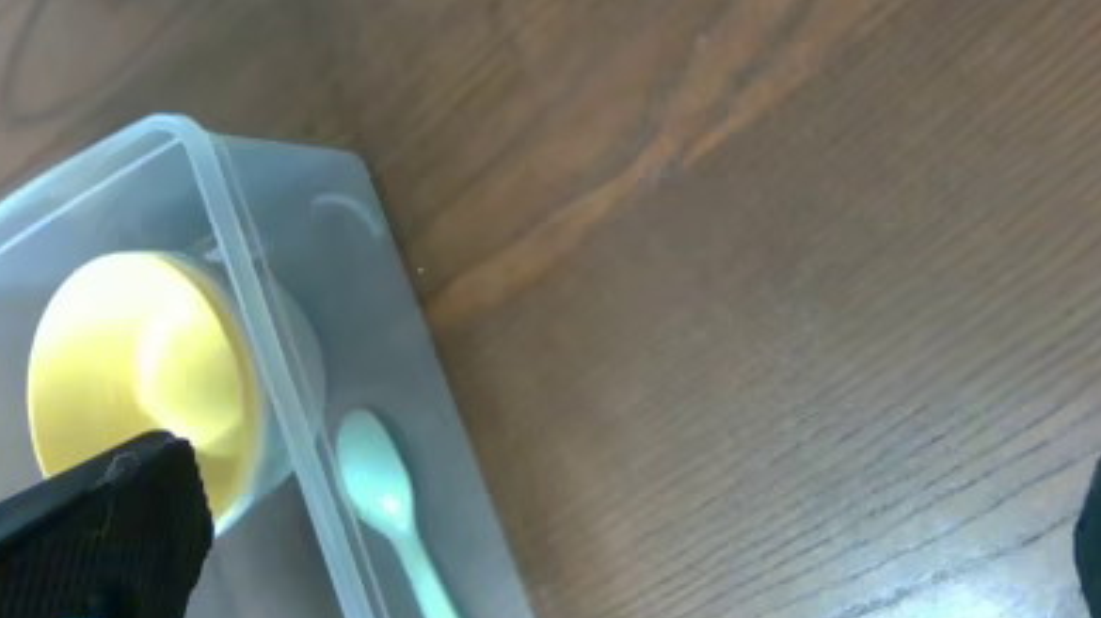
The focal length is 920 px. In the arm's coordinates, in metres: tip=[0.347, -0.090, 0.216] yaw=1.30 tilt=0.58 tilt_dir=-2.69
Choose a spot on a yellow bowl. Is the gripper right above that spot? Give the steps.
Yellow bowl: at (139, 354)
Where the gripper would land: (905, 291)
Offset right in the image ≈ -0.282 m
Offset up in the image ≈ -0.034 m
Image right, in the arm's axes = (cos(yaw), sin(yaw)) = (cos(1.30), sin(1.30)) = (0.267, 0.964)
Image up, in the arm's axes = (-sin(yaw), cos(yaw)) = (-0.964, 0.267)
Move = offset right · image right + offset up · image up = -0.282 · (0.267, 0.964) + (-0.034) · (-0.964, 0.267) = (-0.043, -0.281) m
Target = tip + move = (0.347, -0.090) + (-0.043, -0.281) = (0.304, -0.371) m
Distance to move = √((-0.043)² + (-0.281)²) = 0.284 m
Lined up (within 0.02 m)? 0.284 ≥ 0.02, so no
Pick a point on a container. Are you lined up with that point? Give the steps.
Container: at (252, 204)
Where the gripper would land: (905, 291)
Offset right in the image ≈ -0.198 m
Offset up in the image ≈ 0.027 m
Image right, in the arm's axes = (cos(yaw), sin(yaw)) = (cos(1.30), sin(1.30)) = (0.267, 0.964)
Image up, in the arm's axes = (-sin(yaw), cos(yaw)) = (-0.964, 0.267)
Move = offset right · image right + offset up · image up = -0.198 · (0.267, 0.964) + 0.027 · (-0.964, 0.267) = (-0.079, -0.184) m
Target = tip + move = (0.347, -0.090) + (-0.079, -0.184) = (0.268, -0.274) m
Distance to move = √((-0.079)² + (-0.184)²) = 0.200 m
Lined up (within 0.02 m)? 0.200 ≥ 0.02, so no
